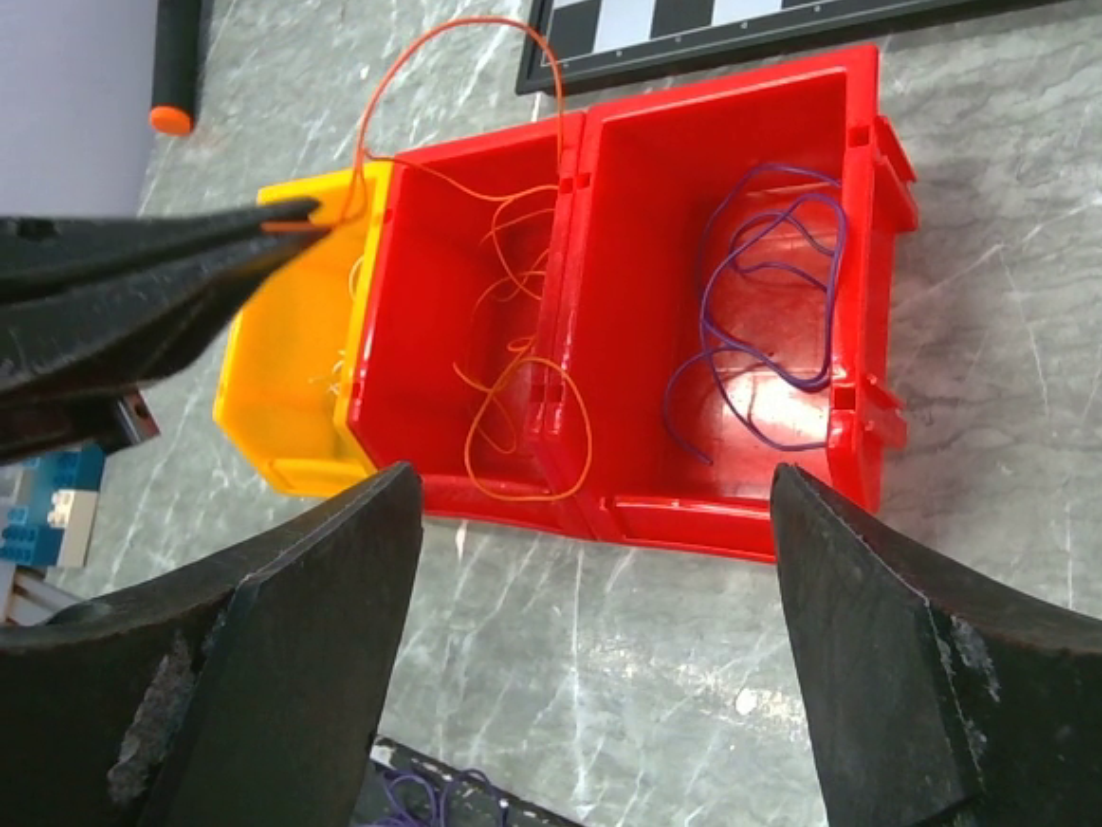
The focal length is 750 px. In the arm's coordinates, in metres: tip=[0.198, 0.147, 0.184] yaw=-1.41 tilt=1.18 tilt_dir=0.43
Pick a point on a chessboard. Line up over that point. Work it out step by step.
Chessboard: at (630, 6)
Spot straight below the gripper: (861, 519)
Offset right in the image ≈ -0.097 m
Offset up in the image ≈ 0.270 m
Image right, in the arm's axes = (cos(yaw), sin(yaw)) = (cos(-1.41), sin(-1.41)) = (0.160, -0.987)
Image up, in the arm's axes = (-sin(yaw), cos(yaw)) = (0.987, 0.160)
Move = offset right * image right + offset up * image up = -0.097 * (0.160, -0.987) + 0.270 * (0.987, 0.160) = (0.251, 0.139) m
New position = tip + move = (0.198, 0.147) + (0.251, 0.139) = (0.449, 0.286) m
Length of the move = sqrt(0.251^2 + 0.139^2) = 0.287 m
Lined up before the move (within 0.02 m)? 0.287 >= 0.02, so no
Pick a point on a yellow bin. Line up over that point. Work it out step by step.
Yellow bin: at (296, 334)
Spot straight below the gripper: (861, 519)
Offset right in the image ≈ -0.322 m
Offset up in the image ≈ 0.117 m
Image right, in the arm's axes = (cos(yaw), sin(yaw)) = (cos(-1.41), sin(-1.41)) = (0.160, -0.987)
Image up, in the arm's axes = (-sin(yaw), cos(yaw)) = (0.987, 0.160)
Move = offset right * image right + offset up * image up = -0.322 * (0.160, -0.987) + 0.117 * (0.987, 0.160) = (0.064, 0.337) m
New position = tip + move = (0.198, 0.147) + (0.064, 0.337) = (0.262, 0.484) m
Length of the move = sqrt(0.064^2 + 0.337^2) = 0.343 m
Lined up before the move (within 0.02 m)? 0.343 >= 0.02, so no
